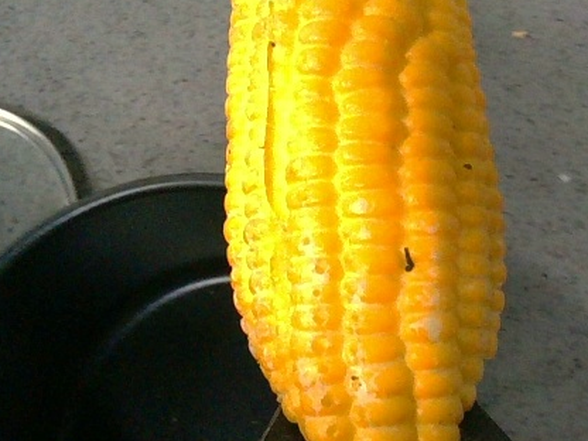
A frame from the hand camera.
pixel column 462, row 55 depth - 8.9 cm.
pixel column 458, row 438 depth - 7.5 cm.
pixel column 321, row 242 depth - 7.7 cm.
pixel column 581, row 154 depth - 25.4 cm.
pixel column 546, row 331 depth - 22.4 cm.
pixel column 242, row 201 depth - 8.9 cm.
